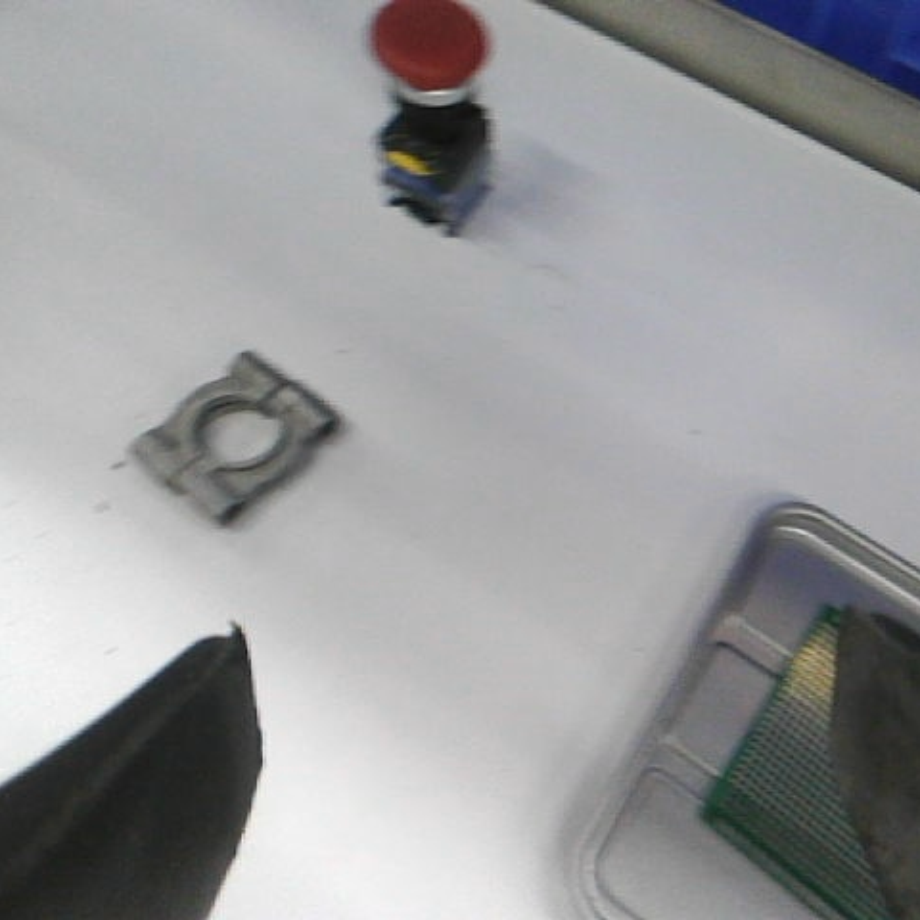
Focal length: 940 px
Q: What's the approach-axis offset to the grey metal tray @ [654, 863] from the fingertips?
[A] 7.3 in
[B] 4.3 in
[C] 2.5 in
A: [B] 4.3 in
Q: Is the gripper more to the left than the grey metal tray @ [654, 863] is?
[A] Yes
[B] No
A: [A] Yes
